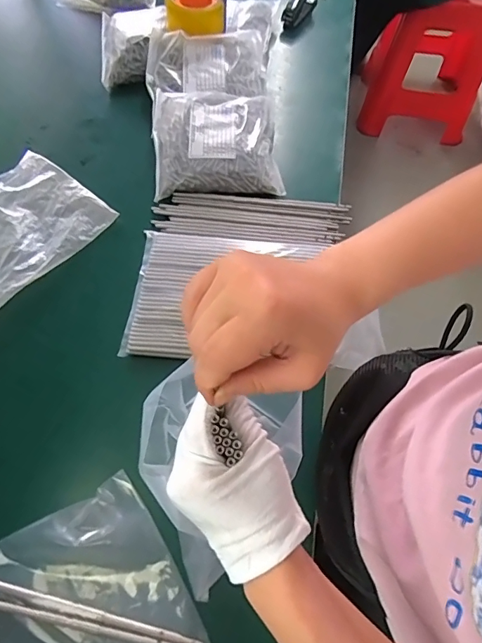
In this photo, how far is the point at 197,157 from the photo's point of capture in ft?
2.094

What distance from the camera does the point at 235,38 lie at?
722 millimetres

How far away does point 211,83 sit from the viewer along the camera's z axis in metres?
0.693

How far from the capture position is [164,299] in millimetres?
573

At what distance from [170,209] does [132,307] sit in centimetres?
16.2

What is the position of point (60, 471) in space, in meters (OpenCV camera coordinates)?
(-0.200, 0.165, 0.502)

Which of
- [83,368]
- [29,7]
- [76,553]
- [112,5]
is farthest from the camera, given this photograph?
[29,7]

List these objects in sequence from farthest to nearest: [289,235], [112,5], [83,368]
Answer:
1. [112,5]
2. [289,235]
3. [83,368]

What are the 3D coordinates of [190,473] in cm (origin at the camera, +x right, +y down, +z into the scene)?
(-3.0, 8.9, 26.6)

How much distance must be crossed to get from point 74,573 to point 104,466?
105mm

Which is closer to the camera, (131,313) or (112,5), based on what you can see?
(131,313)

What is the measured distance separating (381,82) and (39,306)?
5.008 feet

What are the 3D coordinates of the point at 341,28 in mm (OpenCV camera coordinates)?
(190, -555, 830)

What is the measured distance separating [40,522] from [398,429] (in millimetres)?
378

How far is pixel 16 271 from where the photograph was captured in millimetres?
595

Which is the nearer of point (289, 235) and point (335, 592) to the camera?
point (335, 592)

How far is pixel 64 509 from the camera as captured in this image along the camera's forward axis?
1.591ft

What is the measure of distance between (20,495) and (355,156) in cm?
149.0

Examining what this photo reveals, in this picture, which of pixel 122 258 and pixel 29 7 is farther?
pixel 29 7

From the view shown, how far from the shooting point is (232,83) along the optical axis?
698mm

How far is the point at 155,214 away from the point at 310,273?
17.18 inches

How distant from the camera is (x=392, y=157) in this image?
156.7 cm

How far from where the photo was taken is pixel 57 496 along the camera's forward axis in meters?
0.490
